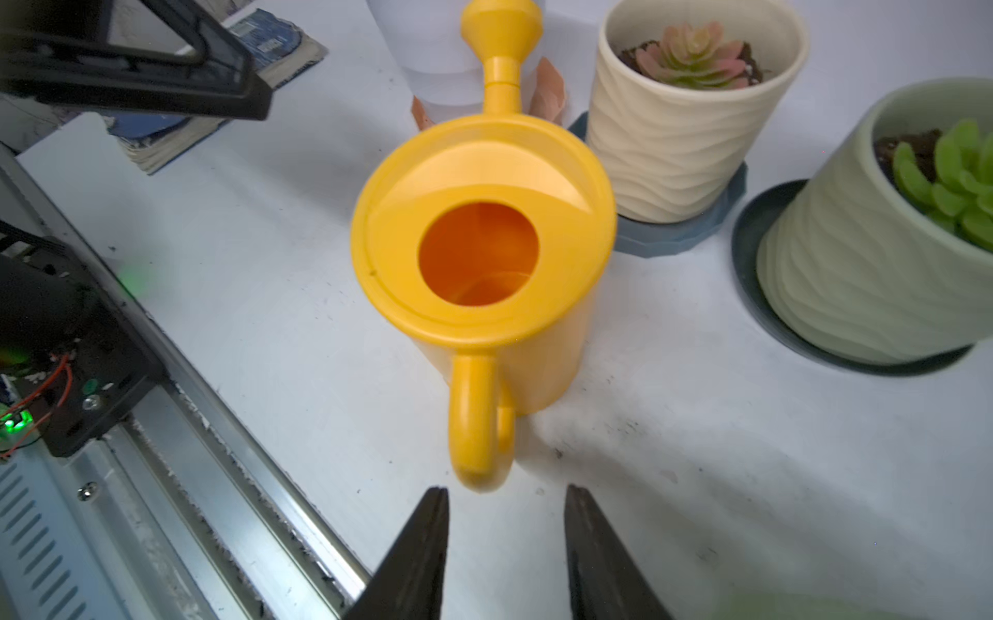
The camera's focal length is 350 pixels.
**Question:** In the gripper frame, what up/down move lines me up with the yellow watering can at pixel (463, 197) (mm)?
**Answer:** Move 65 mm up.

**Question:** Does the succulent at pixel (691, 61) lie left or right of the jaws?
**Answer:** Easy: right.

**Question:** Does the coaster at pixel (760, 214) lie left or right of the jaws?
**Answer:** Easy: right.

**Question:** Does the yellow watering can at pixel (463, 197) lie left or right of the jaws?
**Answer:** Easy: left.

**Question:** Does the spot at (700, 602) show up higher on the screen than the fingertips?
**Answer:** No.

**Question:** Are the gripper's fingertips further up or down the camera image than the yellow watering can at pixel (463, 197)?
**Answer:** The gripper's fingertips are further down in the camera image.

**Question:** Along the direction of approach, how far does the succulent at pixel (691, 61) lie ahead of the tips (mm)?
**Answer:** That'd be 166 mm.

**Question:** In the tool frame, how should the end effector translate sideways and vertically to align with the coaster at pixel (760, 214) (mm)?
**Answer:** To line the gripper up with the coaster at pixel (760, 214) in its own frame, it should move 176 mm right and 35 mm up.

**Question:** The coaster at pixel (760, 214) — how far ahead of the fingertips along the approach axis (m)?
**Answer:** 0.179 m or so.

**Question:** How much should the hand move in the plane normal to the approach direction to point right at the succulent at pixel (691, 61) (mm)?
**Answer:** The gripper should go 103 mm right and 116 mm up.

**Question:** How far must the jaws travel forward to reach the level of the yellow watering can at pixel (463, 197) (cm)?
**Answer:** 6.6 cm or so.

